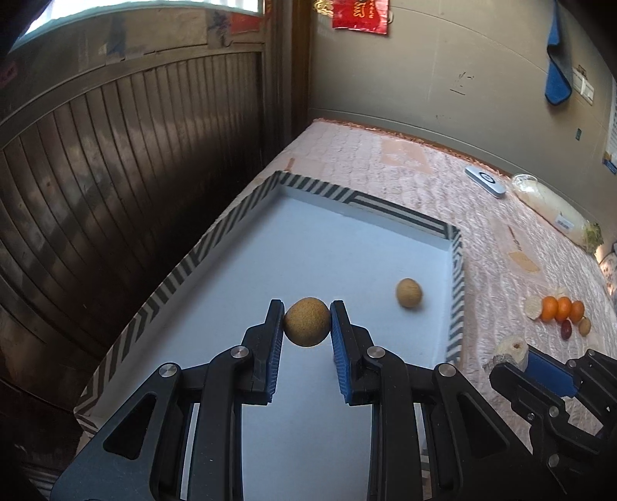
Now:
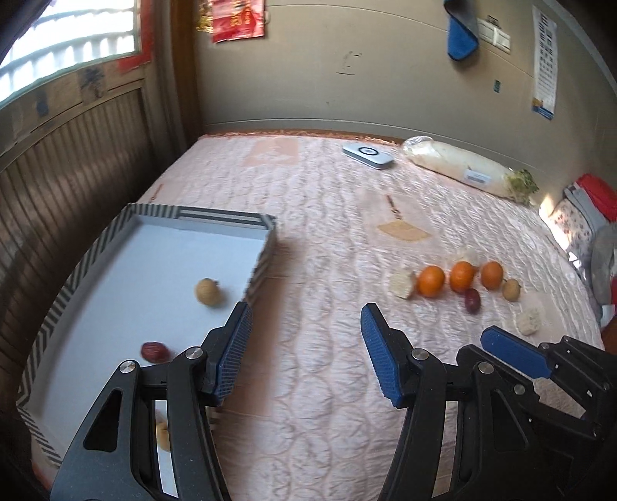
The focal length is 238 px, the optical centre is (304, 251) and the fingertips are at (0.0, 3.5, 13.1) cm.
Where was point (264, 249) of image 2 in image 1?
[456, 260]
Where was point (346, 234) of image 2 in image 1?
[491, 256]
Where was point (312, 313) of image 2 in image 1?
[484, 323]
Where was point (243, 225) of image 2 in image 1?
[422, 228]
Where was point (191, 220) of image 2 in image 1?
[362, 208]
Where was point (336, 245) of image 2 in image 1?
[488, 264]
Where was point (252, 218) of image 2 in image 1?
[435, 224]
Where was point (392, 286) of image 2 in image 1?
[525, 308]
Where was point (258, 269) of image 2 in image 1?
[460, 278]
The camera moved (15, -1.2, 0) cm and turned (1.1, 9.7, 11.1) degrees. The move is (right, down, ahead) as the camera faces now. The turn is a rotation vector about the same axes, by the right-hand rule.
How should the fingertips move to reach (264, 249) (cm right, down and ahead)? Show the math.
Same point in image 1: (456, 260)
Lens distortion: too large to triangulate
Depth ~ 21.2 cm
Right of the camera = (x - centre x) * depth / focal length = (264 - 304) * 21.2 / 238 = -3.6 cm
Down from the camera = (y - centre y) * depth / focal length = (249 - 251) * 21.2 / 238 = -0.2 cm
Offset = (right, down, depth) - fingertips = (-3.6, -0.2, 21.2) - (0.0, 3.5, 13.1) = (-3.6, -3.7, 8.1) cm
Between the fingers? no
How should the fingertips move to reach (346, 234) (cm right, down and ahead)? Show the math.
Same point in image 1: (491, 256)
Lens distortion: too large to triangulate
Depth ~ 28.3 cm
Right of the camera = (x - centre x) * depth / focal length = (346 - 304) * 28.3 / 238 = 5.0 cm
Down from the camera = (y - centre y) * depth / focal length = (234 - 251) * 28.3 / 238 = -2.0 cm
Offset = (right, down, depth) - fingertips = (5.0, -2.0, 28.3) - (0.0, 3.5, 13.1) = (5.0, -5.5, 15.2) cm
Between the fingers? no
